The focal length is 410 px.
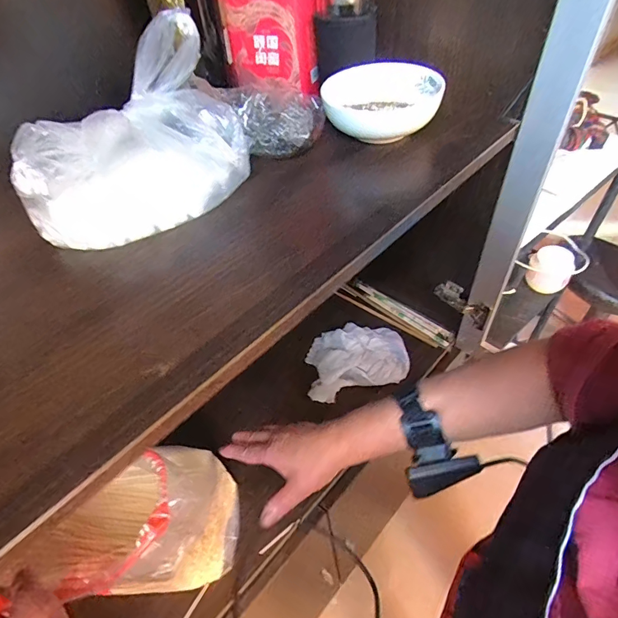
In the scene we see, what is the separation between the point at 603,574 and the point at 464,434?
0.177m

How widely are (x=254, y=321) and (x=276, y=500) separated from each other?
218 millimetres

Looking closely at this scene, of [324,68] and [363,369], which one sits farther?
[363,369]

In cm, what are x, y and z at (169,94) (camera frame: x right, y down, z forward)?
(-12.9, -19.9, 37.7)

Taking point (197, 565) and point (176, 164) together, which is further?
point (197, 565)

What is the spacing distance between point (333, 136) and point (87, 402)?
0.360m

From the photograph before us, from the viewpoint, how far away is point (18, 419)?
10.21 inches

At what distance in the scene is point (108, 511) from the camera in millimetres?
514

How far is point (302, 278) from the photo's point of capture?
32.0 cm

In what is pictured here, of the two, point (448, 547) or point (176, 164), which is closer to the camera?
point (176, 164)

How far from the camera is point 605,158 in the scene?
0.925m

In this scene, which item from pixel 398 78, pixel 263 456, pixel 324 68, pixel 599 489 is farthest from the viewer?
pixel 324 68

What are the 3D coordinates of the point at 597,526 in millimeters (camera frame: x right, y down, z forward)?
(149, 113, 211)

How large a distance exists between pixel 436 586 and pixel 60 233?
3.963 feet

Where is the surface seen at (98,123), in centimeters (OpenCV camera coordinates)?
(-18.6, -16.4, 36.1)

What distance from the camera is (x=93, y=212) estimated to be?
35.5cm

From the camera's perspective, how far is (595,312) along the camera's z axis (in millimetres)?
1244

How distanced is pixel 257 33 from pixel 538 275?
3.468 ft

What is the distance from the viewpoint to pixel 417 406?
38.1 cm

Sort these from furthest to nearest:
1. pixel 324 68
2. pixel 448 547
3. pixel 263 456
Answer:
pixel 448 547 > pixel 324 68 > pixel 263 456

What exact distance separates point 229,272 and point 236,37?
0.353 metres

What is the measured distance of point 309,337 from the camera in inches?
32.78

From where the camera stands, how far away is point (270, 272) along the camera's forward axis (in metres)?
0.332
